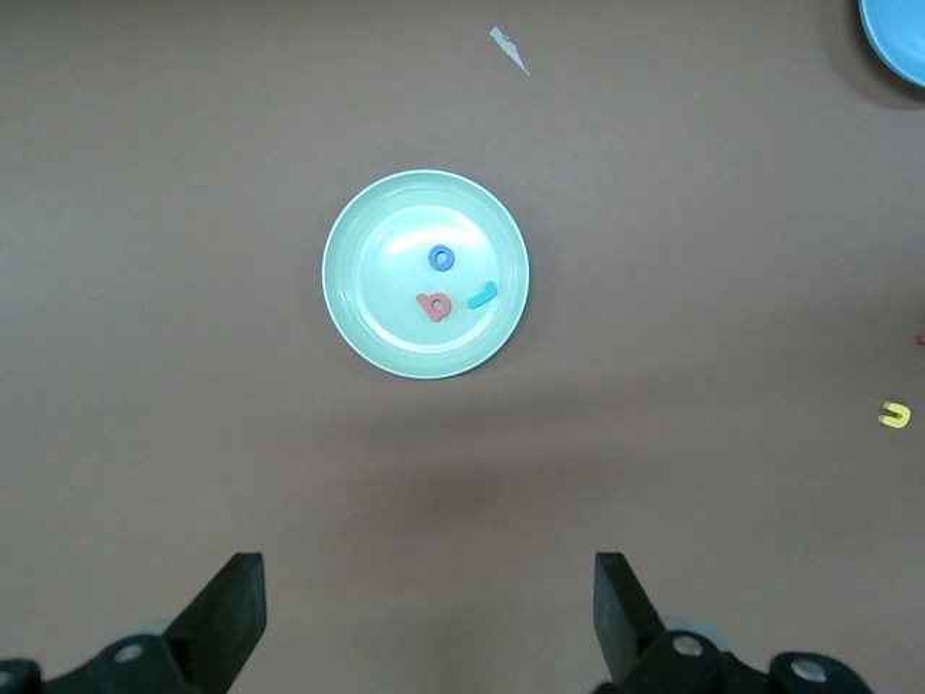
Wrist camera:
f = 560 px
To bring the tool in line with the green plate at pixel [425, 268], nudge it left.
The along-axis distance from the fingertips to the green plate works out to 16 inches.
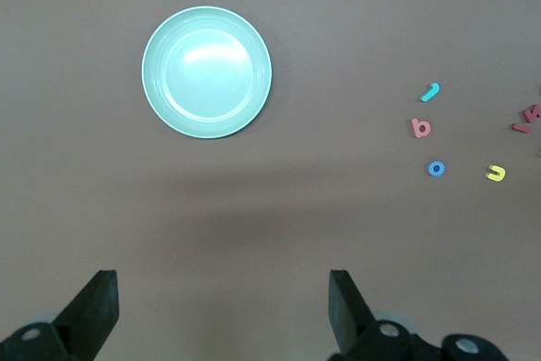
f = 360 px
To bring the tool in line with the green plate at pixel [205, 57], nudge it left.
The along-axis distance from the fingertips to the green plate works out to 16 inches.
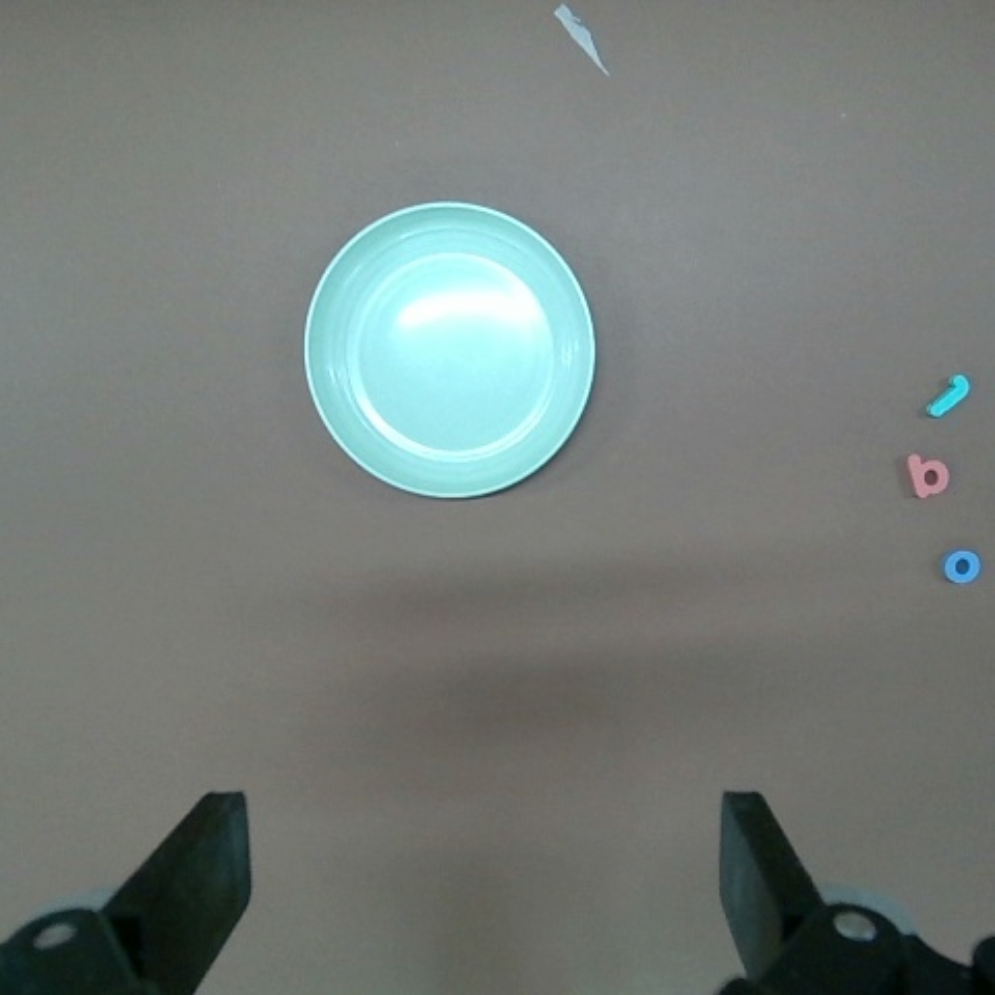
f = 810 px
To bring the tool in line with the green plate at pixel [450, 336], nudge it left.
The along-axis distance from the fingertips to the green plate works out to 16 inches.
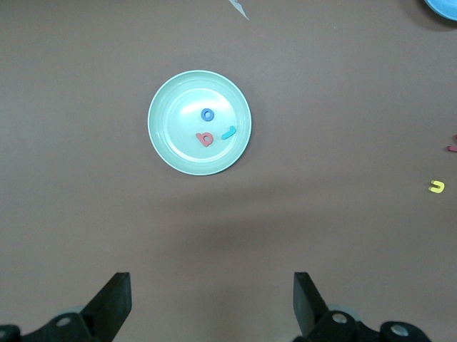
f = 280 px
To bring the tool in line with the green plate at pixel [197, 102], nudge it left.
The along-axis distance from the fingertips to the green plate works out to 15 inches.
